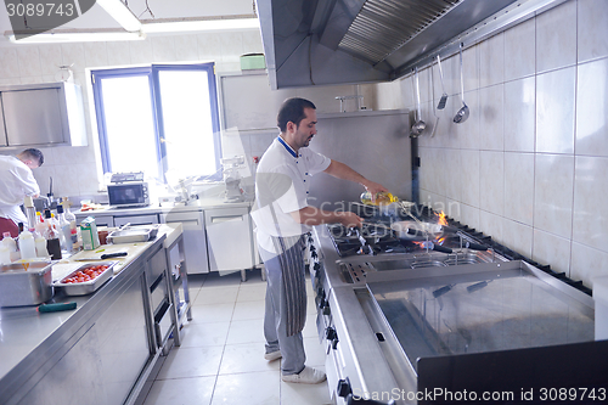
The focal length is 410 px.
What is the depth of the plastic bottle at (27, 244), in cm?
177.8
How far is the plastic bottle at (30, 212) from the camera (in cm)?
201.4
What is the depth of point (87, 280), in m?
1.631
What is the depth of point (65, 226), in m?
2.162
